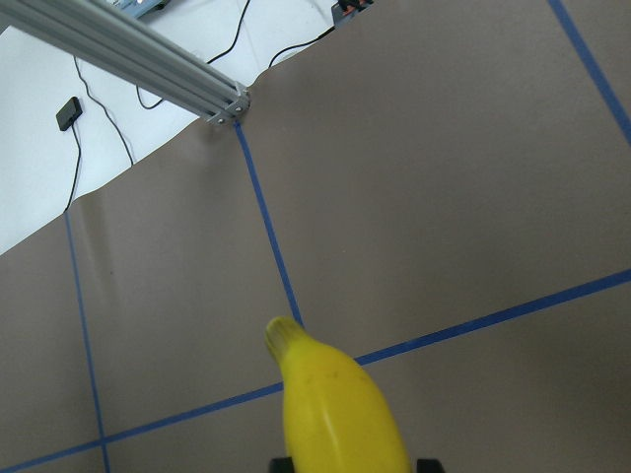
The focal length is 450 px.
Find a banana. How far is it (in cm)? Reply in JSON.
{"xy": [340, 426], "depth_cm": 13.7}
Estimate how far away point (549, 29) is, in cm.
45.9
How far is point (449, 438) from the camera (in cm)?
46.0
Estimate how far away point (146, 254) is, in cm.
70.4
